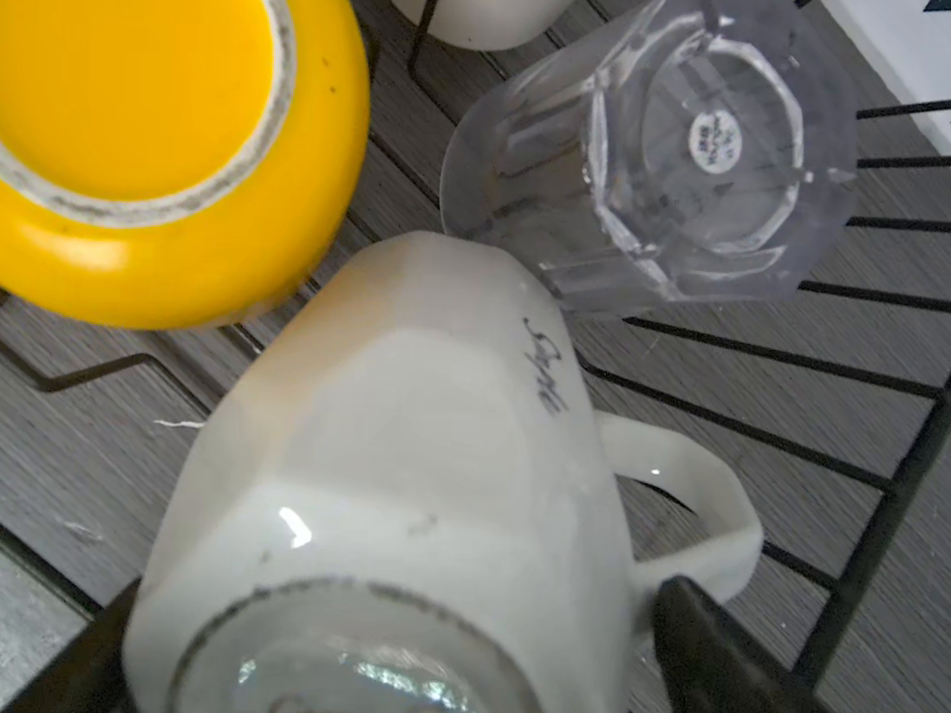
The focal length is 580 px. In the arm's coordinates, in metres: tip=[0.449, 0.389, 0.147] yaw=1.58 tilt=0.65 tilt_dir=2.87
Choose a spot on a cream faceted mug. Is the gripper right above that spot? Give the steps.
Cream faceted mug: pixel (386, 467)
Where the gripper would land: (423, 603)
Gap right in the image ~ -0.011 m
Gap up in the image ~ 0.025 m
Image right, in the arm's axes = (cos(yaw), sin(yaw)) = (cos(1.58), sin(1.58)) = (-0.009, 1.000)
Image up, in the arm's axes = (-sin(yaw), cos(yaw)) = (-1.000, -0.009)
Move = gap right * image right + gap up * image up = -0.011 * (-0.009, 1.000) + 0.025 * (-1.000, -0.009) = (-0.025, -0.011) m
Goal = tip + move = (0.449, 0.389) + (-0.025, -0.011) = (0.424, 0.378) m
Distance to move = sqrt((-0.025)**2 + (-0.011)**2) = 0.027 m
Lined up (within 0.02 m)? 0.027 >= 0.02, so no
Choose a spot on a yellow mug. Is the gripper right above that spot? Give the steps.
Yellow mug: pixel (122, 54)
Where the gripper would land: (423, 603)
Gap right in the image ~ -0.048 m
Gap up in the image ~ 0.078 m
Image right, in the arm's axes = (cos(yaw), sin(yaw)) = (cos(1.58), sin(1.58)) = (-0.009, 1.000)
Image up, in the arm's axes = (-sin(yaw), cos(yaw)) = (-1.000, -0.009)
Move = gap right * image right + gap up * image up = -0.048 * (-0.009, 1.000) + 0.078 * (-1.000, -0.009) = (-0.078, -0.049) m
Goal = tip + move = (0.449, 0.389) + (-0.078, -0.049) = (0.371, 0.340) m
Distance to move = sqrt((-0.078)**2 + (-0.049)**2) = 0.092 m
Lined up (within 0.02 m)? 0.092 >= 0.02, so no
